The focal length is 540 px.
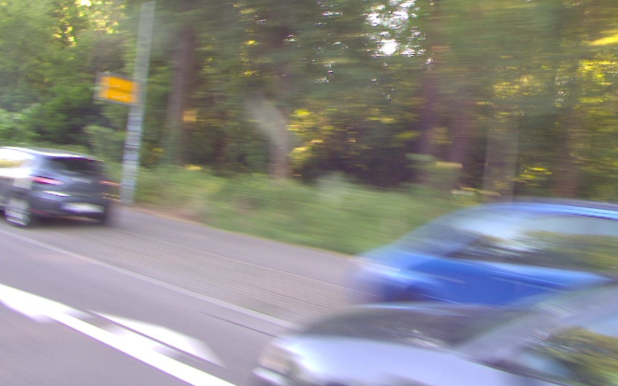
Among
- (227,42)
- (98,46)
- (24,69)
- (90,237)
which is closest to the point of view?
(90,237)

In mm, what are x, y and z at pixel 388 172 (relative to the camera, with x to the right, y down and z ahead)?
(3716, -920, 24742)

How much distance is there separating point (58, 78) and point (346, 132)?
1756cm

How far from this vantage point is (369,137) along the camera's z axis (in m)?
22.6

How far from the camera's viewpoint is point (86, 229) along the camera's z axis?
11.5 meters

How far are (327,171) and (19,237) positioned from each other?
668 inches

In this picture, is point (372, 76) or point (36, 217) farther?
point (372, 76)

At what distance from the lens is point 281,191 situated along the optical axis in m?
15.4

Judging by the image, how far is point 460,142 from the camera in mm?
16467

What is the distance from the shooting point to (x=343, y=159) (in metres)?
26.3

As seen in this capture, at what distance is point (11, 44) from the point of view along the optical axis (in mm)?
30240

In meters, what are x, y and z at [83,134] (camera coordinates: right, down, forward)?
(-8.57, -2.19, 22.63)

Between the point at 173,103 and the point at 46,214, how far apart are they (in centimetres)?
916

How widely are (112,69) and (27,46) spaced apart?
7.34m

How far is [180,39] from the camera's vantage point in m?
19.3

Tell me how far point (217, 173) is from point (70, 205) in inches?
402

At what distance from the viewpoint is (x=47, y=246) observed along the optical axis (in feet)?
31.4

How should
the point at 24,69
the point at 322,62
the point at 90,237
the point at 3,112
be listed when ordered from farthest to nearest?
the point at 24,69 > the point at 3,112 > the point at 322,62 > the point at 90,237

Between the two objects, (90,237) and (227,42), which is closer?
(90,237)

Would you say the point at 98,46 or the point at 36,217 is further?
the point at 98,46

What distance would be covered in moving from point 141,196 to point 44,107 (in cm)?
972

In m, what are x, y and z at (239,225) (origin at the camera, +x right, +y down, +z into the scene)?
(-1.61, 0.74, 13.34)

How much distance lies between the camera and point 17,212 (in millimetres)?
10936
